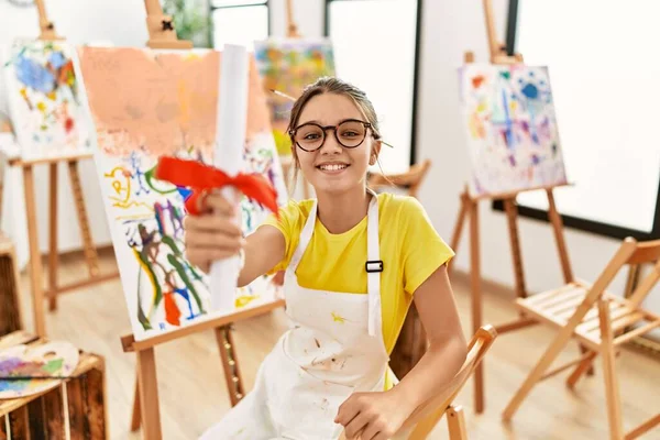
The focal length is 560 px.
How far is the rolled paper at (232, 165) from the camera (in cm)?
64.0
